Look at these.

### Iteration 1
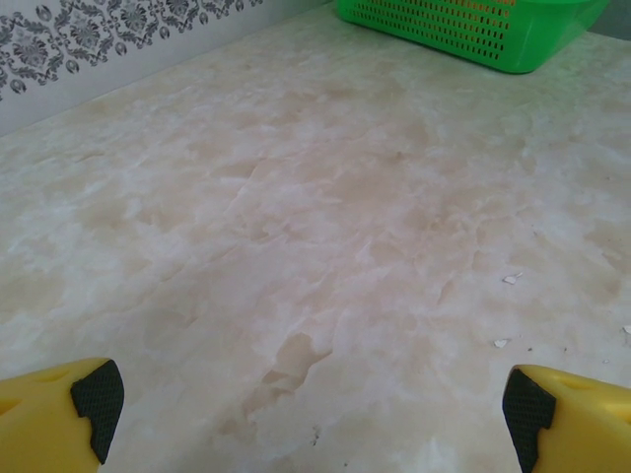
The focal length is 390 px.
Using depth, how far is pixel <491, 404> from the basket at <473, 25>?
The distance is about 40.9 cm.

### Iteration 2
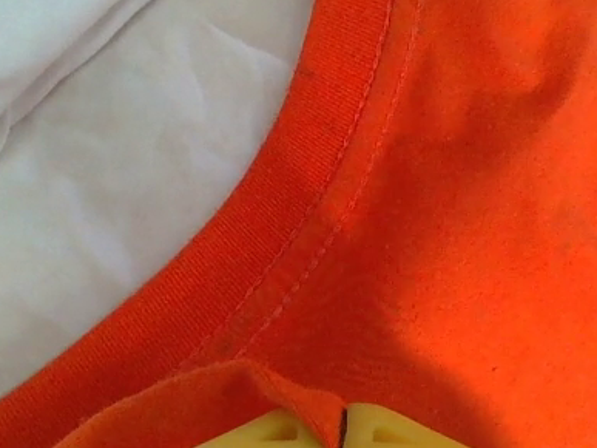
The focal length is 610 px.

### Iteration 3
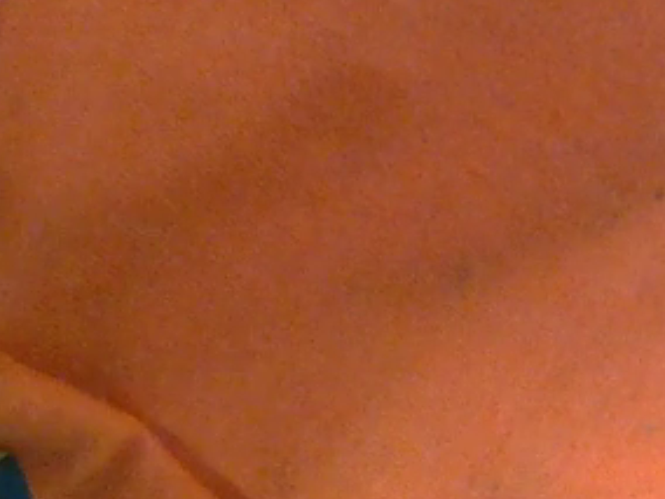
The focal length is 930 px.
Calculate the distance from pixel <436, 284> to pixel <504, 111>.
Just about 2.5 cm.
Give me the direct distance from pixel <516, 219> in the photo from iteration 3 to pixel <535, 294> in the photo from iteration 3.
They're about 1.1 cm apart.
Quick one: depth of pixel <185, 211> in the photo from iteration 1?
About 33.3 cm.
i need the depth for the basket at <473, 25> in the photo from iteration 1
About 43.4 cm from the camera.
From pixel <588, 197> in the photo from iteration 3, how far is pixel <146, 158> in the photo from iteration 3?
Estimated: 6.0 cm.
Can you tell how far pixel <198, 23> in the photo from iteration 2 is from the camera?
Somewhere near 14.8 cm.
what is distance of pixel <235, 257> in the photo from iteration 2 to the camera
About 14.7 cm.
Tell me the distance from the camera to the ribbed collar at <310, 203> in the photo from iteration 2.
The ribbed collar at <310, 203> in the photo from iteration 2 sits about 15.0 cm away.
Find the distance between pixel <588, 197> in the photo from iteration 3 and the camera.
12.5 cm from the camera.
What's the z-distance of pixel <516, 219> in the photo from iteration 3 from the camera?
12.2 cm.
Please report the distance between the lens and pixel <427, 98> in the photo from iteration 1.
The depth is 42.8 cm.
